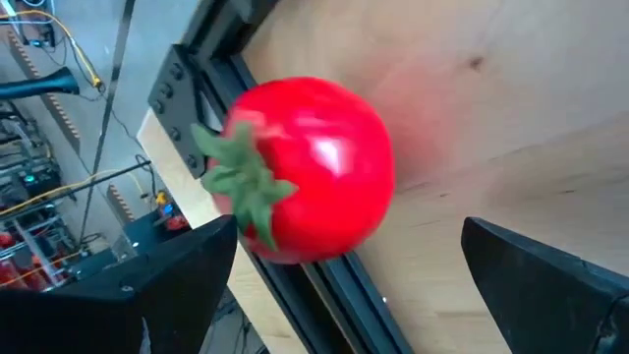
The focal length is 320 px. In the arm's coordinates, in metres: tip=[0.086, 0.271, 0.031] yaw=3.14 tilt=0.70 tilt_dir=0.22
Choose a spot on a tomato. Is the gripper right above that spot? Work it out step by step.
Tomato: at (307, 167)
Going straight down, the gripper lands at: (346, 235)
Error right in the picture ≈ -0.008 m
Error up in the picture ≈ 0.027 m
Picture right, in the arm's axes = (cos(yaw), sin(yaw)) = (cos(3.14), sin(3.14)) = (-1.000, 0.002)
Picture up, in the arm's axes = (-sin(yaw), cos(yaw)) = (-0.002, -1.000)
Move = error right × picture right + error up × picture up = -0.008 × (-1.000, 0.002) + 0.027 × (-0.002, -1.000) = (0.008, -0.027) m
Goal = tip + move = (0.086, 0.271) + (0.008, -0.027) = (0.094, 0.244) m
Distance to move = √(0.008² + (-0.027)²) = 0.028 m
Lined up (within 0.02 m)? 0.028 ≥ 0.02, so no
